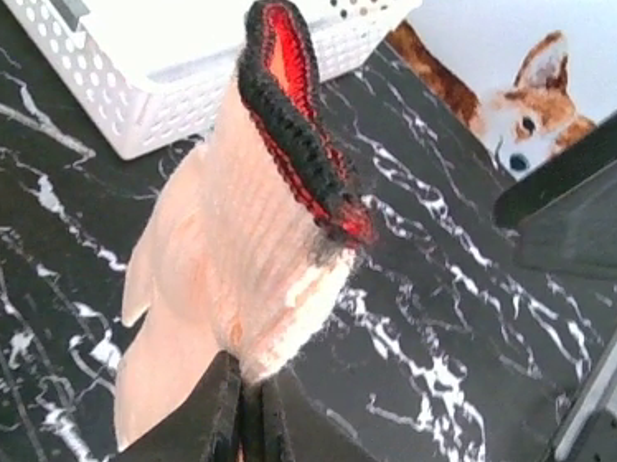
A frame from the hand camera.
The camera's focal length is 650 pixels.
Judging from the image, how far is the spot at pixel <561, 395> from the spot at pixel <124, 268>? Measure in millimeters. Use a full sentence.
The direct distance between the spot at pixel <561, 395> and the spot at pixel <124, 268> works out to 355 millimeters.
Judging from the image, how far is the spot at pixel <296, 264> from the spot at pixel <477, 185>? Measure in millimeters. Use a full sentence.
The direct distance between the spot at pixel <296, 264> and the spot at pixel <477, 185> works out to 517 millimeters.
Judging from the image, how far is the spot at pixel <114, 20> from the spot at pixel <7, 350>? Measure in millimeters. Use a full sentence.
The direct distance between the spot at pixel <114, 20> and the spot at pixel <7, 350> works out to 273 millimeters.
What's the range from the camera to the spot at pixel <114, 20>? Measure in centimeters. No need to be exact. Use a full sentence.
The spot at pixel <114, 20> has a depth from the camera of 49 centimeters.
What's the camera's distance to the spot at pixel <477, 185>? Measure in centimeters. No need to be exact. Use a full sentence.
The estimated depth of the spot at pixel <477, 185> from the camera is 60 centimeters.
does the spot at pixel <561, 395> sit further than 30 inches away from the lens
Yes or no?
no
